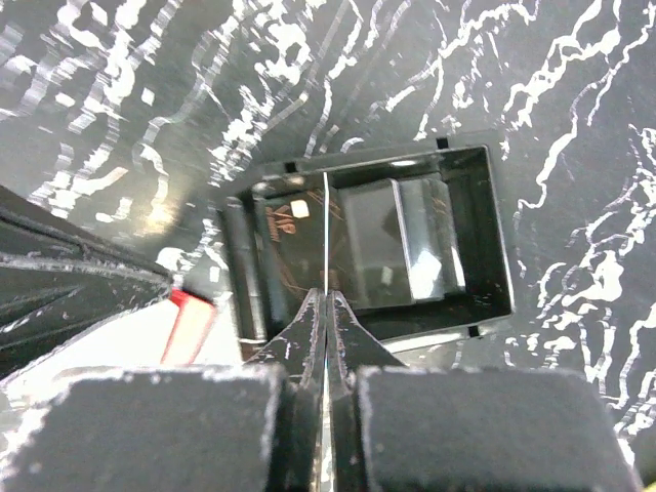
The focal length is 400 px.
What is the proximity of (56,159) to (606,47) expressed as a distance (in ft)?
1.426

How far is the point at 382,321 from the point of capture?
27.1 cm

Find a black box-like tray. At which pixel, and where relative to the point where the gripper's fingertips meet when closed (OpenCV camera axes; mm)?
[497,231], offset (99, -31, 87)

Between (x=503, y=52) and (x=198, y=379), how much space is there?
0.358 m

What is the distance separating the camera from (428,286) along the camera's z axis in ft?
0.946

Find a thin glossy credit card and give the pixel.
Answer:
(325,226)

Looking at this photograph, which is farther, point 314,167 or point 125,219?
point 125,219

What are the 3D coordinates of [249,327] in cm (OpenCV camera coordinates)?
(-5.4, 5.0, 26.2)

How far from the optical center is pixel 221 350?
30.1 cm

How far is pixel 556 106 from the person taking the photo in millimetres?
318

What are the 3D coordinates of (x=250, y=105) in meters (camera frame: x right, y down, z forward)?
(-0.061, -0.109, 0.300)

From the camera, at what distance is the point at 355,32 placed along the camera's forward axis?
0.305 m

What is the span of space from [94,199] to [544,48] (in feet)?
1.202

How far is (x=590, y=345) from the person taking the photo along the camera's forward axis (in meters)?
0.323

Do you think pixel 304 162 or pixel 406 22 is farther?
pixel 406 22

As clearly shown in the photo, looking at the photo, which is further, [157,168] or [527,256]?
[527,256]

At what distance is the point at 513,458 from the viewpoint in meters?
0.030

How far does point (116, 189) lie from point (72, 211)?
36mm

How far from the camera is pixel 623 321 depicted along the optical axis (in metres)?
0.325
